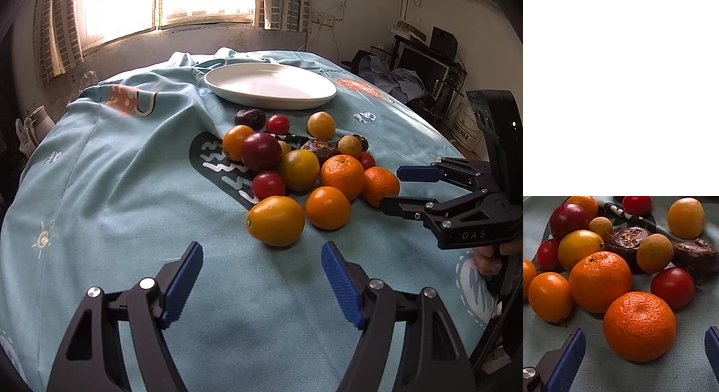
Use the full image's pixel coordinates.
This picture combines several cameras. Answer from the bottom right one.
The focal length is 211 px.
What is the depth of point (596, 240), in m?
0.168
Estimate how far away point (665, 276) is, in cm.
14.3
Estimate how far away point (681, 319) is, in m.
0.147
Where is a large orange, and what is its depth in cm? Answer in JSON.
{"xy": [639, 326], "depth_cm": 11.4}
